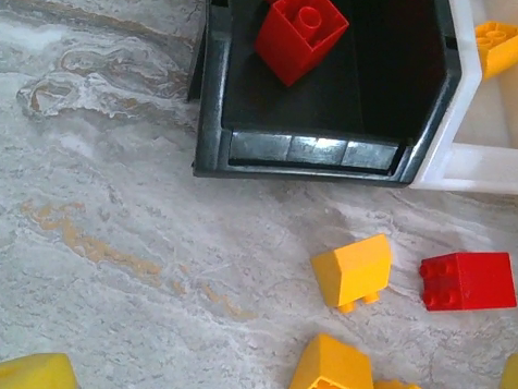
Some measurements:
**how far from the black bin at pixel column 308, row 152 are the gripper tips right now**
My estimate: 13.8 cm.

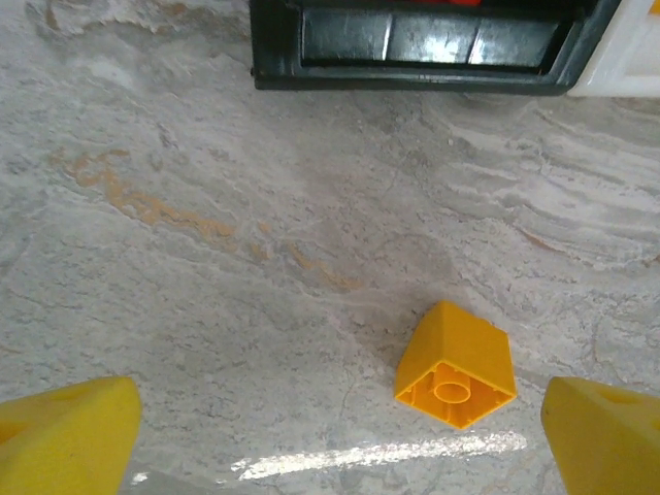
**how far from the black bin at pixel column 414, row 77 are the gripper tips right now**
My estimate: 10.7 cm.

